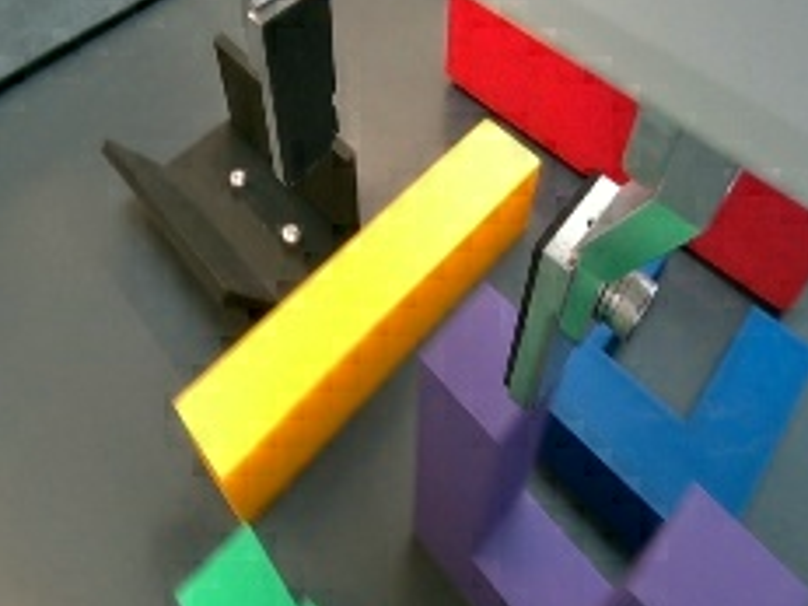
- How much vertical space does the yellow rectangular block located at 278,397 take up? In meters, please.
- 0.037 metres
